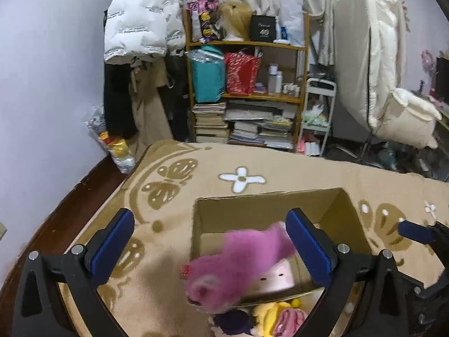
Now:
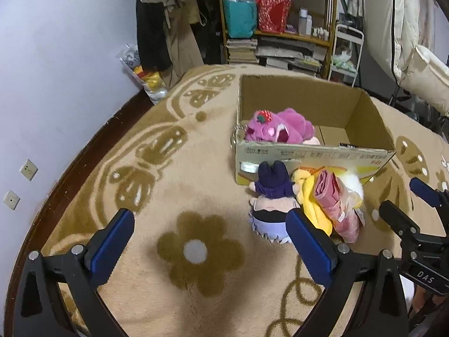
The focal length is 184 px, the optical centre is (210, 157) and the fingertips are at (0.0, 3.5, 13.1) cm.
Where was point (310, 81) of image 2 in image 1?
[278, 196]
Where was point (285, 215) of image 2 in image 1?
out of view
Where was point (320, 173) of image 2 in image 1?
[283, 312]
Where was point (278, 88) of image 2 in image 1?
[239, 208]
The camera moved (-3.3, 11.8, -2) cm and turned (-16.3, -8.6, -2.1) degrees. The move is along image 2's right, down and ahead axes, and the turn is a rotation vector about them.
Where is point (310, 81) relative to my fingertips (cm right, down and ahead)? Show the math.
Same point in image 1: (278, 196)
Lens distortion: too large to triangulate
Estimated depth ≈ 25.7 cm
Right of the camera ≈ 17.0 cm
Down from the camera ≈ -12.8 cm
From the fingertips = (right, down, depth) - fingertips = (17.0, -12.8, 25.7) - (0.0, 3.5, 13.1) = (17.0, -16.3, 12.6) cm
If I closed now, would that point be between the fingertips? no
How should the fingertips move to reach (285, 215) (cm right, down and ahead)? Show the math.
Same point in image 1: out of view, so can't triangulate
Estimated depth ≈ 19.9 cm
Right of the camera ≈ 9.0 cm
Down from the camera ≈ 6.9 cm
From the fingertips = (right, down, depth) - fingertips = (9.0, 6.9, 19.9) - (0.0, 3.5, 13.1) = (9.0, 3.4, 6.8) cm
If I closed now, would that point be between the fingertips? no
